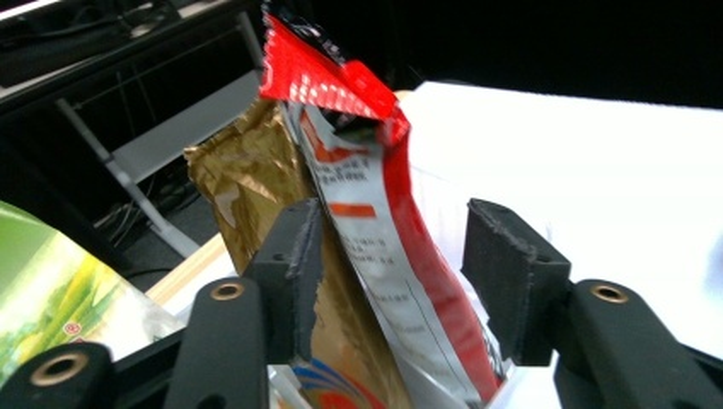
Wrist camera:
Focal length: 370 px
Prompt: Estimate how far point (381, 360) lies from the gold packet seen at (242, 183) in the physical scene. Measure in meters.
Response: 0.102 m

Prompt: How far into the scene is the gold packet seen at (242, 183), counting from the camera? Measure in meters.
Response: 0.163 m

Prompt: When you look at this picture and think about how far things are from the camera, which would you say is nearer, point (381, 360) or point (150, 19)?
Response: point (381, 360)

Prompt: What is the distance between the camera and point (130, 213)? Measure in meters.
Response: 1.680 m

Prompt: I'd like the distance from the camera to point (273, 166). Measure in meters.
Response: 0.153 m

